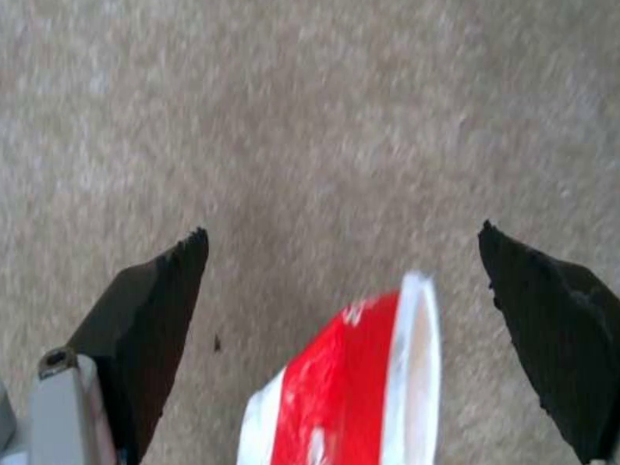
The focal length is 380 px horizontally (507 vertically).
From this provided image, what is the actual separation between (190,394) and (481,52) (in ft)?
0.75

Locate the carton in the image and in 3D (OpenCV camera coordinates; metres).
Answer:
(354, 406), at (0.018, 0.052, 0.149)

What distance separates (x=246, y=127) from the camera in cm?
21.9

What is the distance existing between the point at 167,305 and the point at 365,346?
0.259 ft

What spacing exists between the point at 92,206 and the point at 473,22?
23.9 cm

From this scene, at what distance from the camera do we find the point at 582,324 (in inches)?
3.40

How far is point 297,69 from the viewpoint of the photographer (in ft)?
0.73

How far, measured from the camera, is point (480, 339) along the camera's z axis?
0.729 feet

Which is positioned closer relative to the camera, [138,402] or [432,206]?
[138,402]

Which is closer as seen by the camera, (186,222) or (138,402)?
(138,402)

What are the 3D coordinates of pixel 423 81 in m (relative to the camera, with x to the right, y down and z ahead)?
(0.069, -0.068, 0.231)

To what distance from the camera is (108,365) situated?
78 millimetres

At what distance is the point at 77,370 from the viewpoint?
0.238 ft

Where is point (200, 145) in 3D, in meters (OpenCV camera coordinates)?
(-0.062, -0.037, 0.216)

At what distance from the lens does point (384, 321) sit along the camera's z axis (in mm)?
143

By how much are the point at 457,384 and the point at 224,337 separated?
0.14m

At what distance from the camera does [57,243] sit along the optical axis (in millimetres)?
206
